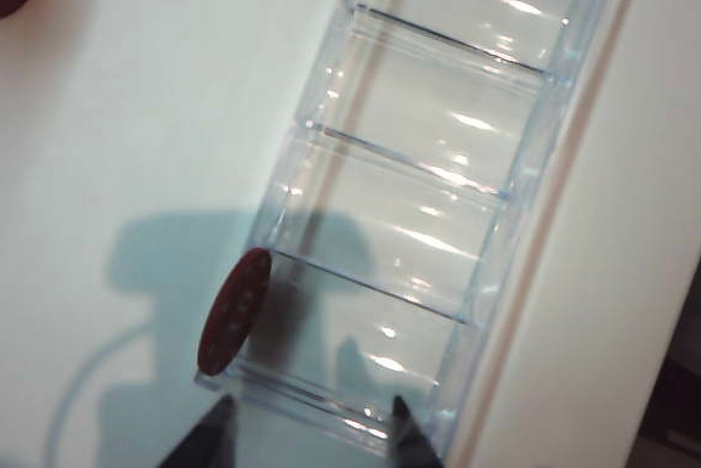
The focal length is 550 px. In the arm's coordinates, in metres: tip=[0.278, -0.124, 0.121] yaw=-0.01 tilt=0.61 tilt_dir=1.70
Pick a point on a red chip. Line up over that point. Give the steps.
Red chip: pixel (237, 305)
Where the gripper would land: (361, 339)
Error right in the picture ≈ -0.033 m
Error up in the picture ≈ 0.013 m
Picture right, in the arm's axes = (cos(yaw), sin(yaw)) = (cos(-0.01), sin(-0.01)) = (1.000, -0.010)
Picture up, in the arm's axes = (-sin(yaw), cos(yaw)) = (0.010, 1.000)
Move = error right × picture right + error up × picture up = -0.033 × (1.000, -0.010) + 0.013 × (0.010, 1.000) = (-0.033, 0.013) m
Goal = tip + move = (0.278, -0.124) + (-0.033, 0.013) = (0.245, -0.111) m
Distance to move = √((-0.033)² + 0.013²) = 0.035 m
Lined up before moving (within 0.02 m)? 0.035 ≥ 0.02, so no
